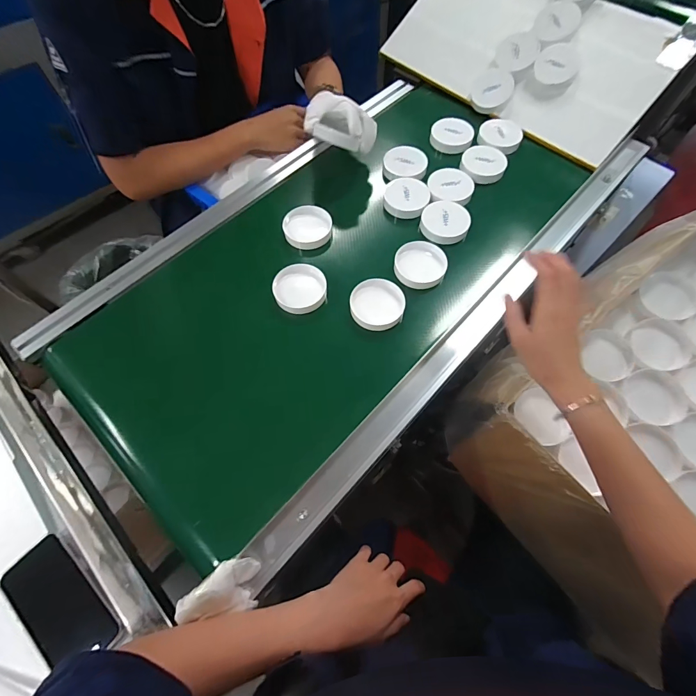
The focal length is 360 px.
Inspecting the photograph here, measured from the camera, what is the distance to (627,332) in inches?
20.82

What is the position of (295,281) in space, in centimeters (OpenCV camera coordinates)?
(-7.9, -9.9, 53.8)

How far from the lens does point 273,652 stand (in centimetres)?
32.6

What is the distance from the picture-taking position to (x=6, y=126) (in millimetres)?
1385

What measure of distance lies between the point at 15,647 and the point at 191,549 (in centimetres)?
19.7

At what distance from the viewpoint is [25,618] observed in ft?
1.293

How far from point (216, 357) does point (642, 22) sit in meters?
0.980

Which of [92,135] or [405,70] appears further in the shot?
[405,70]

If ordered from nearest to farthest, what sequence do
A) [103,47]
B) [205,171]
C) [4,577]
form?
[4,577] → [103,47] → [205,171]

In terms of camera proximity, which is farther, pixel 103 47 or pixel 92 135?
pixel 92 135

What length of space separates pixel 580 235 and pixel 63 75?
964mm

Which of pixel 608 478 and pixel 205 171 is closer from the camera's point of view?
pixel 608 478

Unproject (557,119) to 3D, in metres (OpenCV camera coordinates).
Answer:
(0.392, -0.428, 0.676)

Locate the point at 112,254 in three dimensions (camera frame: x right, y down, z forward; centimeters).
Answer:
(-76.1, -30.3, 116.8)

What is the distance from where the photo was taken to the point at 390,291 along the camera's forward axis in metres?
0.527

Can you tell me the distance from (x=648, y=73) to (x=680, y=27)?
0.087 meters

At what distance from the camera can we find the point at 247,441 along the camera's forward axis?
0.668 metres

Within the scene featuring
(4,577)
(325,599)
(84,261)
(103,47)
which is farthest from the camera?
(84,261)

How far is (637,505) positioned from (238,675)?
1.325ft

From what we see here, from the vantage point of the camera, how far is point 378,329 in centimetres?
52.5

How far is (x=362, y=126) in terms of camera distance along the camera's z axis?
57.6 centimetres

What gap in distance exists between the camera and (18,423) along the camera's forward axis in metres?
0.452

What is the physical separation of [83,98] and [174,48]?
173 mm
